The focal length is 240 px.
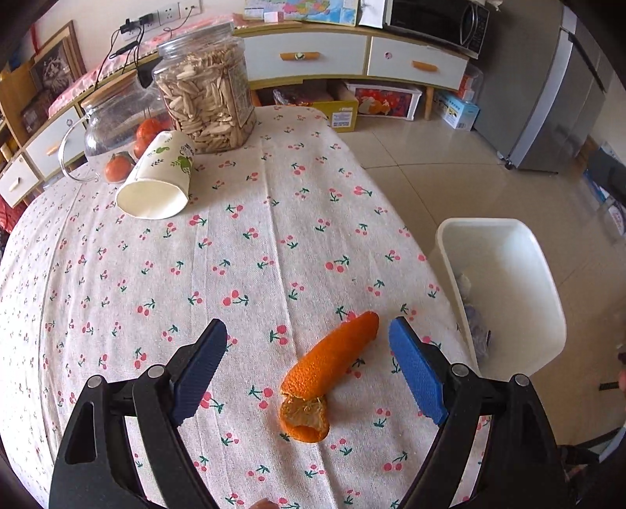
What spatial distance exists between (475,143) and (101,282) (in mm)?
1343

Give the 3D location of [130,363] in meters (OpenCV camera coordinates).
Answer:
(-0.138, 0.080, 0.136)

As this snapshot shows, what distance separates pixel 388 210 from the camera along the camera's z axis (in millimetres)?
212

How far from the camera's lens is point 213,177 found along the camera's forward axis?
226 millimetres

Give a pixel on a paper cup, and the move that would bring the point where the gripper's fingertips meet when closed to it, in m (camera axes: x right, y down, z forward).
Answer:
(159, 178), offset (-0.121, -0.100, 0.030)

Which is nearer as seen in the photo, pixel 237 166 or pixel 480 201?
pixel 237 166

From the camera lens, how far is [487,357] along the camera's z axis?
0.353 meters

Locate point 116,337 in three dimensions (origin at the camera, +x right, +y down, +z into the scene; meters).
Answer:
(-0.158, 0.065, 0.145)

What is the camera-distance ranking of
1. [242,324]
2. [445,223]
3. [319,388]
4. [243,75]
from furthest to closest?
[445,223], [243,75], [242,324], [319,388]

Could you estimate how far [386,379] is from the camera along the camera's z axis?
5.45 inches

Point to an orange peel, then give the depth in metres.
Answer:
(327,366), 0.122 metres

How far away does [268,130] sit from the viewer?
263 mm

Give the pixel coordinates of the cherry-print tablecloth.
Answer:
(235, 254)

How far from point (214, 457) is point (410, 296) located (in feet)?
0.596

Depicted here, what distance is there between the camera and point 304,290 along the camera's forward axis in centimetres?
16.8

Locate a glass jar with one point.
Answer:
(114, 117)

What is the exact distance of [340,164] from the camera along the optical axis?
24.4 centimetres

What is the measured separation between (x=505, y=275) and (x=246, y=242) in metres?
0.435

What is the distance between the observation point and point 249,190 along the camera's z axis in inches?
8.43

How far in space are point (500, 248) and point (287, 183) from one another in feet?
1.213
